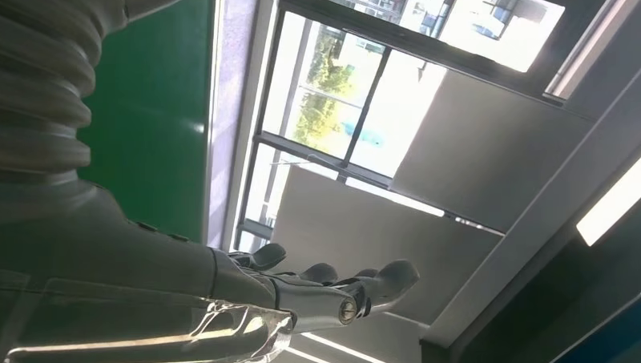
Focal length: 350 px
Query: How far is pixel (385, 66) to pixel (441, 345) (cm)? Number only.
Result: 358.5
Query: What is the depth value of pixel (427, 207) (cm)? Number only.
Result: 363.1
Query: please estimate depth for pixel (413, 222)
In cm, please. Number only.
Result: 371.7
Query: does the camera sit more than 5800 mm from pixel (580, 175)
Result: no
